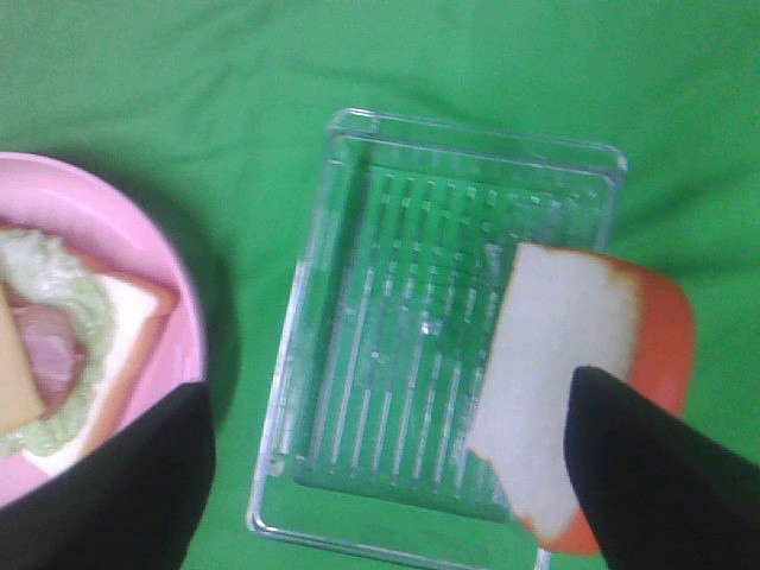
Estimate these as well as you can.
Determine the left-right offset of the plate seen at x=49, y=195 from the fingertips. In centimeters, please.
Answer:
left by 17.1 centimeters
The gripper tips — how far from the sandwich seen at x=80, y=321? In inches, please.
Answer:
9.1 inches
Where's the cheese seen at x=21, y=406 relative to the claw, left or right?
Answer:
left
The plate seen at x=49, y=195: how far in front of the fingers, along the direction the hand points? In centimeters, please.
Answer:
21.2 centimeters
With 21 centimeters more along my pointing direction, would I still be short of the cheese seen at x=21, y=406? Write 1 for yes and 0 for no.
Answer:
0
